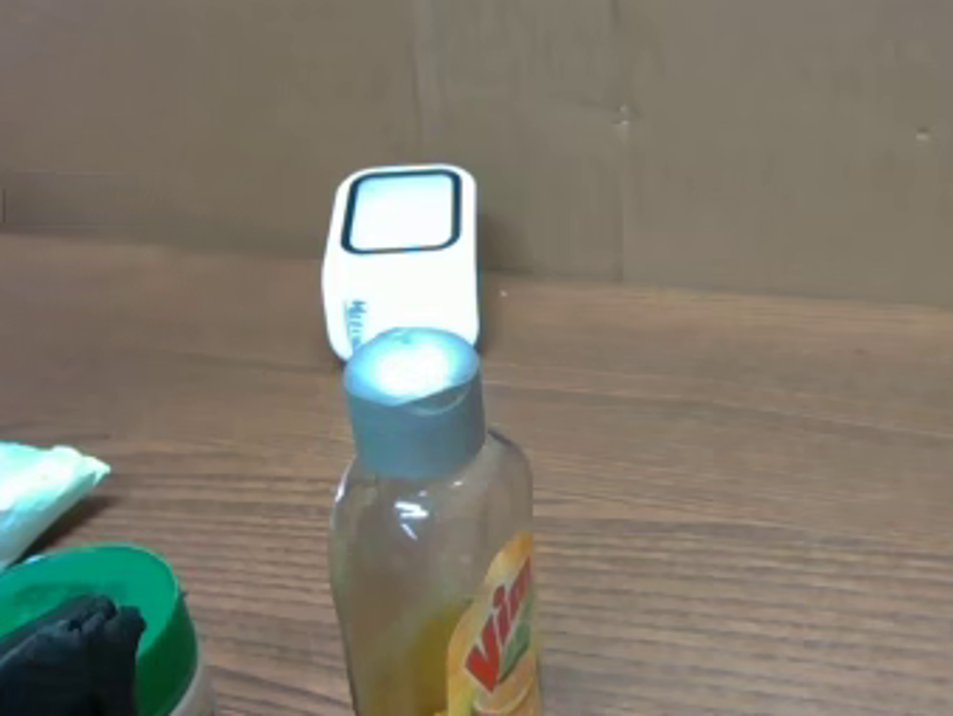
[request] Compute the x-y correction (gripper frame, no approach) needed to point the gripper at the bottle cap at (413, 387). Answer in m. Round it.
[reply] 0.05 left, 0.03 down
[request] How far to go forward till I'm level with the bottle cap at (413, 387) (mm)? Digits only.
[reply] 105
